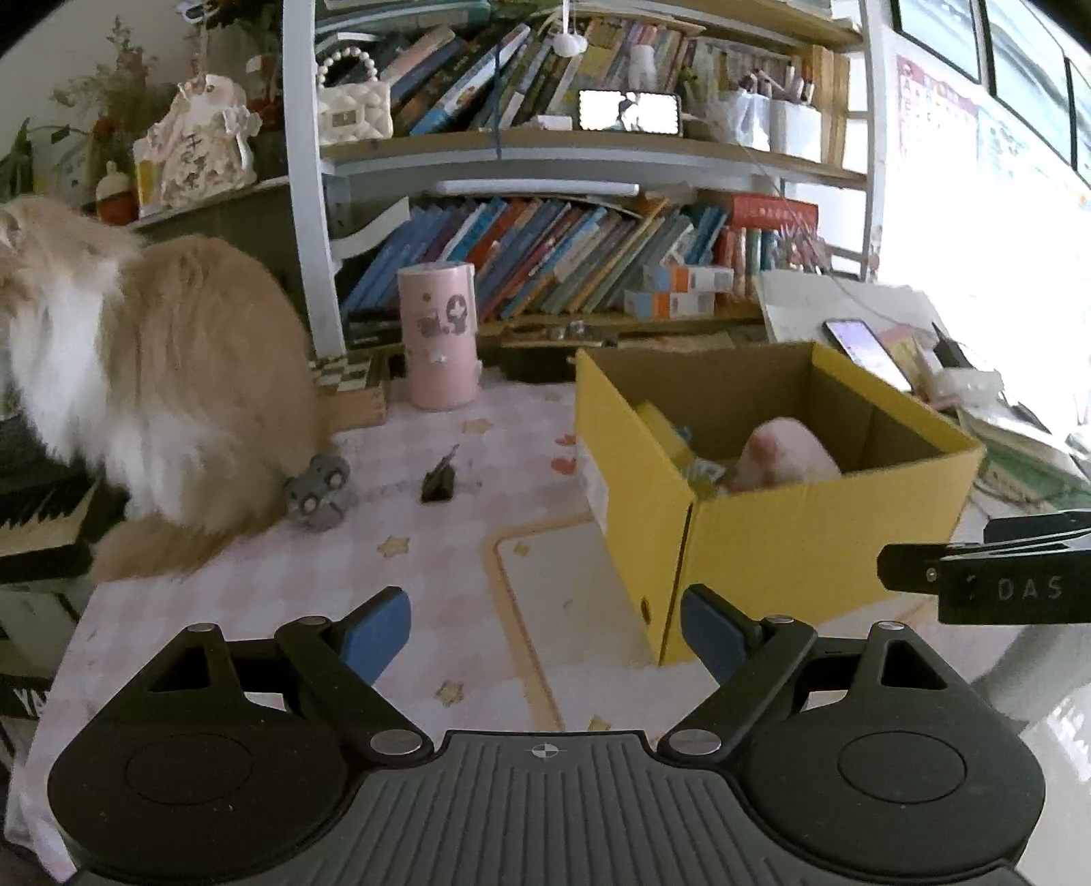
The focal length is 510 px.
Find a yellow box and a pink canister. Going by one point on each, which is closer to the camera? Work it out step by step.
Yellow box: at (785, 539), depth ~ 23.8 cm
Pink canister: at (438, 336), depth ~ 54.2 cm
Compare the depths: 23.8 < 54.2
Answer: yellow box
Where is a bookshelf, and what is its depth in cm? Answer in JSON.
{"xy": [580, 157], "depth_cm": 70.5}
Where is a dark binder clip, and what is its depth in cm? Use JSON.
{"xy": [440, 478], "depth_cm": 43.7}
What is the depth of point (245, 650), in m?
0.08
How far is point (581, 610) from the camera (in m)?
0.32
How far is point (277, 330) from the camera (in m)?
0.40
